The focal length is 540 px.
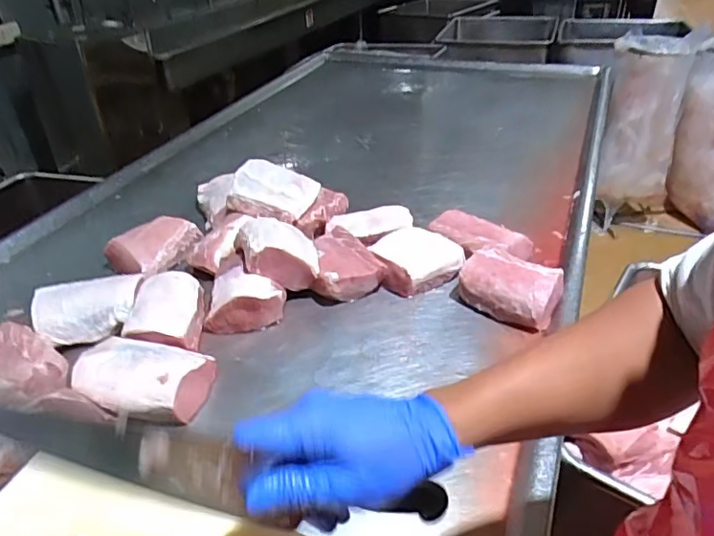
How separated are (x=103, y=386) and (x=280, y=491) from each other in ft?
1.624

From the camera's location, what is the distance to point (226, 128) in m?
1.834

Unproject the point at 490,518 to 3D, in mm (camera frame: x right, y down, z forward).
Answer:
(151, 283, 612)

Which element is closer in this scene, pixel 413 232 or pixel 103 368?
pixel 103 368

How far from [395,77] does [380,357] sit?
1.636 metres

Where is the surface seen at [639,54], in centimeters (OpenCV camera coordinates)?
(121.2, -91.7, 232.3)

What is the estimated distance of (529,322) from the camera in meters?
0.857

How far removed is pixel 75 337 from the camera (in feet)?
2.912

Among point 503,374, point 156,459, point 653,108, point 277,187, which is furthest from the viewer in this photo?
point 653,108

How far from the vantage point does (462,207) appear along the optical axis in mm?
1237

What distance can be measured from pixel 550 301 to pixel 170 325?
60.3 centimetres

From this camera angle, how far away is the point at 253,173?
1.128m

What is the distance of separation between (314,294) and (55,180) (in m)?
1.530

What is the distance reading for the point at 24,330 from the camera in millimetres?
861

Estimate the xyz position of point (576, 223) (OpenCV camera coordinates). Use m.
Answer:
(0.461, -0.093, 1.138)

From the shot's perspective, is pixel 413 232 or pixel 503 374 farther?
pixel 413 232

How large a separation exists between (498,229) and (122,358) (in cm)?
68.2

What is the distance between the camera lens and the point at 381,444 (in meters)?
0.333

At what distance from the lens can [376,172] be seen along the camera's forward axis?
53.02 inches

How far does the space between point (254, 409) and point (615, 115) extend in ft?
7.435

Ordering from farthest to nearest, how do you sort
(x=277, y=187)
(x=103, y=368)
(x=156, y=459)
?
(x=277, y=187) > (x=103, y=368) > (x=156, y=459)

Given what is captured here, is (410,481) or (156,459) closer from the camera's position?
(156,459)

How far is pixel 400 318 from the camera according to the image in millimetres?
903
